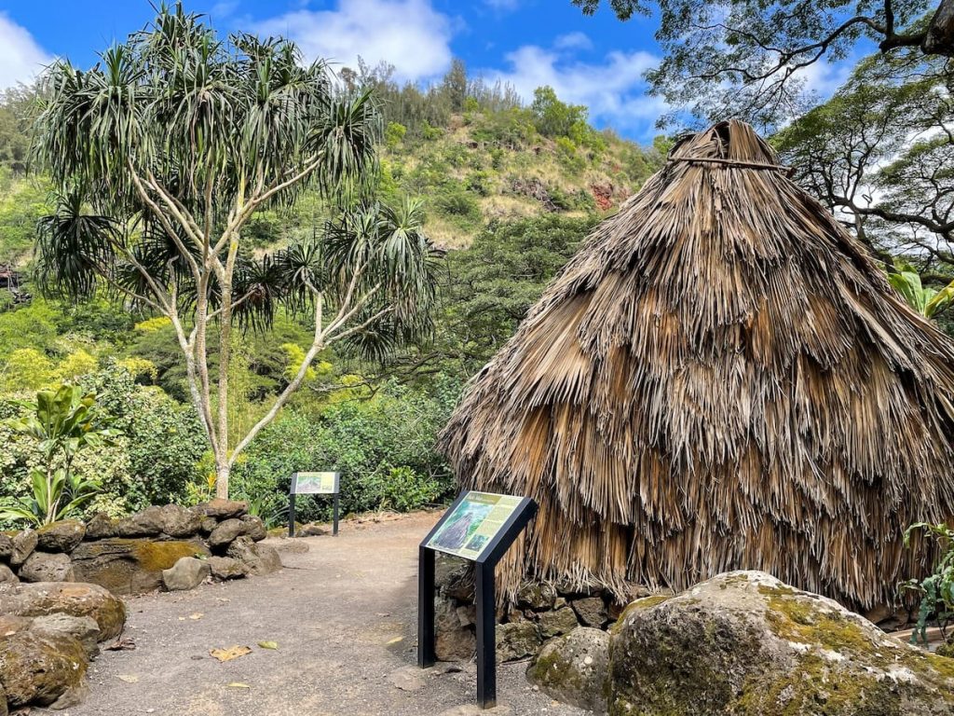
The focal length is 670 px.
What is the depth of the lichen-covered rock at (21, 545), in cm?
548.0
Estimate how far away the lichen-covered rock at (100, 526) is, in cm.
590.0
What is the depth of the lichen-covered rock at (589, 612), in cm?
392.2
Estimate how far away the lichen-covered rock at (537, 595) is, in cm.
392.4
